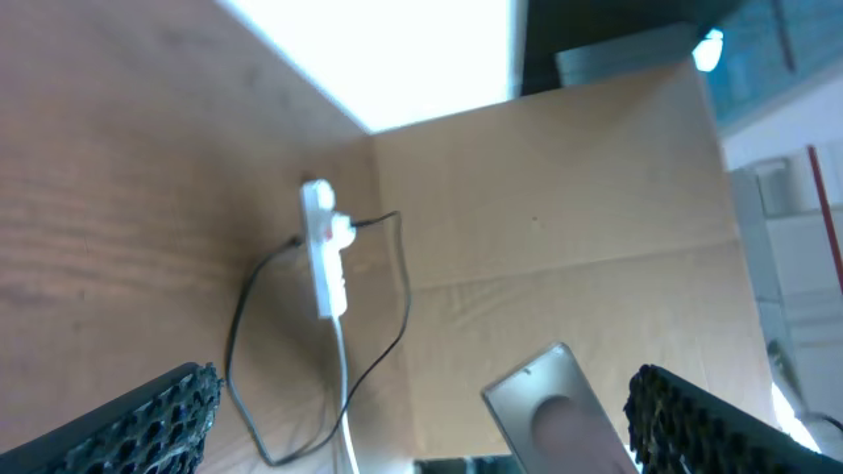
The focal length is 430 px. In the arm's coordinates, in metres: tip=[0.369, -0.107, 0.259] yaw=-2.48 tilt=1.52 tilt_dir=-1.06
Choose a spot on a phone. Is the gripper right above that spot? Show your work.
Phone: at (555, 425)
Where the gripper would land: left of the picture
Offset right in the picture ≈ 0.232 m
Offset up in the picture ≈ 0.119 m
Picture right, in the arm's axes = (cos(yaw), sin(yaw)) = (cos(-2.48), sin(-2.48)) = (-0.789, -0.614)
Picture up, in the arm's axes = (-sin(yaw), cos(yaw)) = (0.614, -0.789)
Move = offset right × picture right + offset up × picture up = 0.232 × (-0.789, -0.614) + 0.119 × (0.614, -0.789) = (-0.110, -0.236) m
New position = tip + move = (0.369, -0.107) + (-0.110, -0.236) = (0.259, -0.343) m
Distance to move = √((-0.110)² + (-0.236)²) = 0.260 m
Lined up (within 0.02 m)? 0.260 ≥ 0.02, so no
